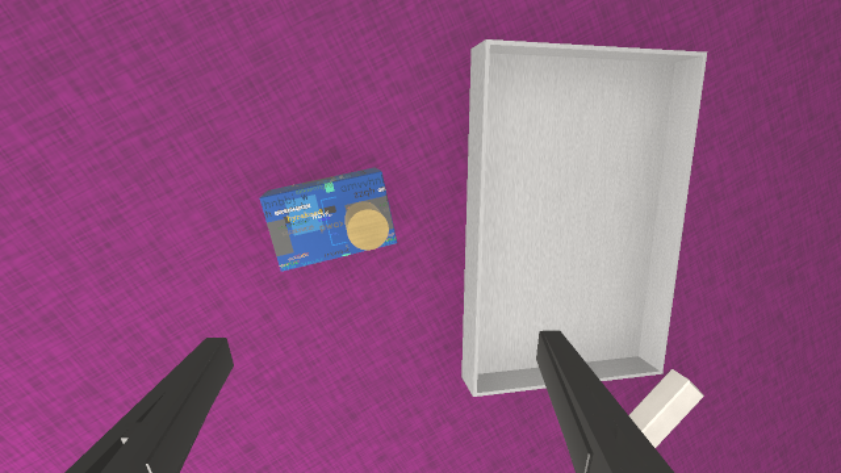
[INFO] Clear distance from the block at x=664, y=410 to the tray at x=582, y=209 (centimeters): 4cm
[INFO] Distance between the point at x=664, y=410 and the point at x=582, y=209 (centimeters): 20cm
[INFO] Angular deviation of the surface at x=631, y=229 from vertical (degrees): 90 degrees
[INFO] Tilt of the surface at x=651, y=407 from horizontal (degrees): 89 degrees
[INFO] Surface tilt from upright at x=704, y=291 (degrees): 90 degrees
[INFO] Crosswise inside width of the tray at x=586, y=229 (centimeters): 16cm
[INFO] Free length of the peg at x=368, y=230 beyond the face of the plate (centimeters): 3cm
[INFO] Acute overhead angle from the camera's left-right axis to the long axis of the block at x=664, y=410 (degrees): 46 degrees
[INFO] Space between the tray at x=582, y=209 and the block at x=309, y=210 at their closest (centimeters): 6cm
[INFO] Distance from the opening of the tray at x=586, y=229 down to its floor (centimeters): 3cm
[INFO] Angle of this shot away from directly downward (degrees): 17 degrees
